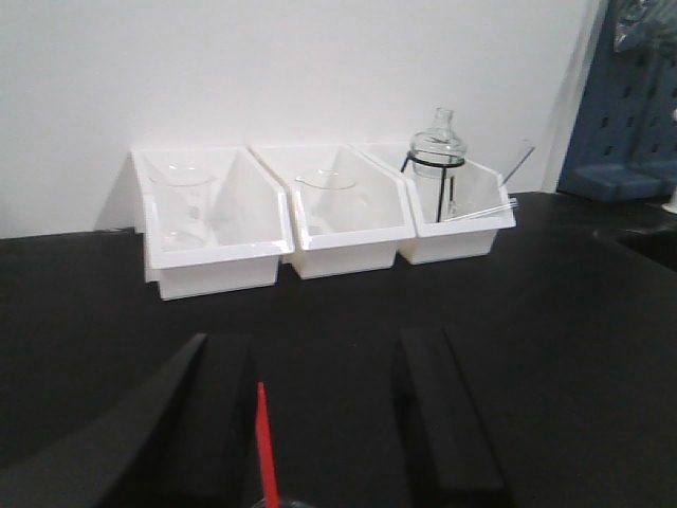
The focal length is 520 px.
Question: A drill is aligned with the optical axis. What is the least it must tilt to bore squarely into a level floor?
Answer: About 63°.

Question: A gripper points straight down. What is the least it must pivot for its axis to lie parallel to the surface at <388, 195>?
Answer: About 19°.

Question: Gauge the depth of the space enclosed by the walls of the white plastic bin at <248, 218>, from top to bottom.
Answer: About 9.6 centimeters.

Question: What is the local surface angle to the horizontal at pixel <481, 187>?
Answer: About 79°.

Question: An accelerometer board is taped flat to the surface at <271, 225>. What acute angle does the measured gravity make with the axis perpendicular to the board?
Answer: About 73°.

